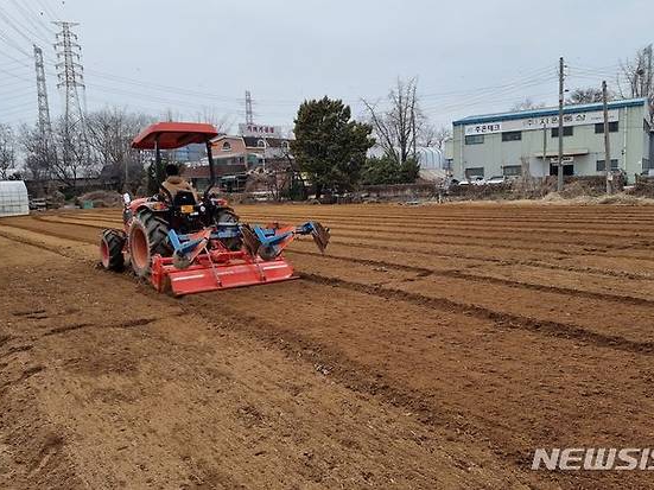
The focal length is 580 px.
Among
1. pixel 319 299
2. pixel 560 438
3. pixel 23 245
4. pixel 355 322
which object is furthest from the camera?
pixel 23 245

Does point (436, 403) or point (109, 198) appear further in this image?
point (109, 198)

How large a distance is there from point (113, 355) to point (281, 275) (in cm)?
337

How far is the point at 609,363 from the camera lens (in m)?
4.34

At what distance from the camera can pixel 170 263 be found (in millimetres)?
7629

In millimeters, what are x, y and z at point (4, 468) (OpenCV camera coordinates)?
(-1730, 1196, 3042)

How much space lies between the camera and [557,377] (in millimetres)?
4095

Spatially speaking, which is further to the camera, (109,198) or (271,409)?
(109,198)

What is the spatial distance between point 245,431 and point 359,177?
1480 inches

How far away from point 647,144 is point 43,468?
59.7m

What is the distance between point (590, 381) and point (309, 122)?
36978mm

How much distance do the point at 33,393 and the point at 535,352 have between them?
150 inches

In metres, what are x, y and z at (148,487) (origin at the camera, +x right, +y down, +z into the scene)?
(-0.88, 1.19, 2.83)

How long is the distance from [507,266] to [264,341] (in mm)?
4936

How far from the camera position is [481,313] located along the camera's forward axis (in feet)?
19.5

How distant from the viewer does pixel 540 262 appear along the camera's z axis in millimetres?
9061

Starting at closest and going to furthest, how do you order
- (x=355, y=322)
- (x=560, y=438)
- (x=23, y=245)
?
(x=560, y=438), (x=355, y=322), (x=23, y=245)

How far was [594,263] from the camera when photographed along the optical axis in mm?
8776

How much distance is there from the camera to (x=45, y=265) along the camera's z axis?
1079 centimetres

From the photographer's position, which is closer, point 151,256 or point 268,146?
point 151,256

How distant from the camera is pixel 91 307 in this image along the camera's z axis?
680cm

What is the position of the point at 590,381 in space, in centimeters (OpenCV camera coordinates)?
(178, 92, 400)

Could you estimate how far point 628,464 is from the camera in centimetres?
293
